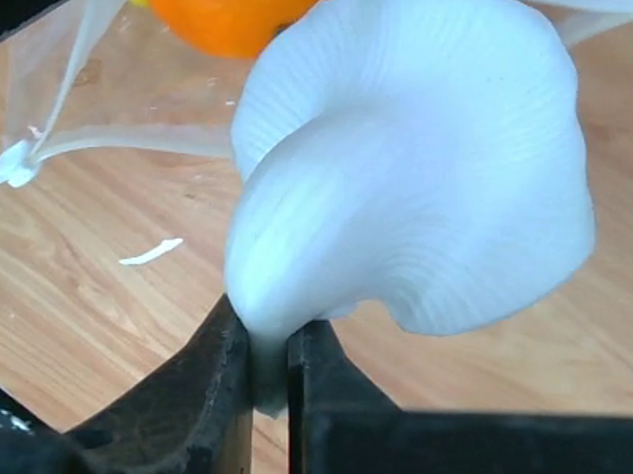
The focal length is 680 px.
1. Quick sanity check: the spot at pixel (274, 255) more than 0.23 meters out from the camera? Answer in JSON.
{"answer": false}
